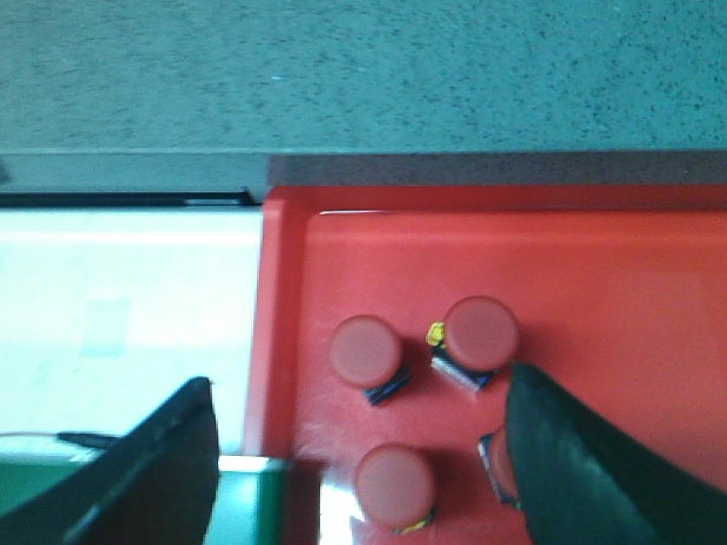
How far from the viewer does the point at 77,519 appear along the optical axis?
0.07 m

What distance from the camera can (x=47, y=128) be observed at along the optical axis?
0.33 meters

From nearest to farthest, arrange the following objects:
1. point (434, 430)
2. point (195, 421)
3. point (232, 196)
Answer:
1. point (195, 421)
2. point (434, 430)
3. point (232, 196)

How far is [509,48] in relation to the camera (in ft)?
1.03

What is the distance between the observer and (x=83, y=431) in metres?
0.36

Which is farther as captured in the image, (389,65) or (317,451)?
(317,451)

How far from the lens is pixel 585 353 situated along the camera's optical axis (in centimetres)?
34.4

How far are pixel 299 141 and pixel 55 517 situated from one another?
0.850 ft

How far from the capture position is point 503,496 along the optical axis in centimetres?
30.0

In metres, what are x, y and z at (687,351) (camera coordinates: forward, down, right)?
(0.338, 0.045, 0.186)

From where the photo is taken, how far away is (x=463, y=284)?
364mm

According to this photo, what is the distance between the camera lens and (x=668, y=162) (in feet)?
0.98

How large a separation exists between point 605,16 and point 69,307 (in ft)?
1.22

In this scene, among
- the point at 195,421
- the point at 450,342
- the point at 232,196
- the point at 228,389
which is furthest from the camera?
the point at 232,196

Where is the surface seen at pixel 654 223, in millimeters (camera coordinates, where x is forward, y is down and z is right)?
(363, -31, 180)

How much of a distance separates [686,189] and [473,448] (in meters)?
0.19

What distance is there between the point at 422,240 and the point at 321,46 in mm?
134

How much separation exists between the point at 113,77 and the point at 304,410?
22.4 centimetres

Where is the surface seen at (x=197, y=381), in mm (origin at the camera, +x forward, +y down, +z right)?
(110, 21, -31)

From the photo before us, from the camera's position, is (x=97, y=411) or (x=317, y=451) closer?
(x=317, y=451)

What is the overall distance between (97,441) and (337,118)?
242mm

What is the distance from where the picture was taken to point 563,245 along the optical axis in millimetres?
364

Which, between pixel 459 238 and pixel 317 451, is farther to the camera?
pixel 459 238
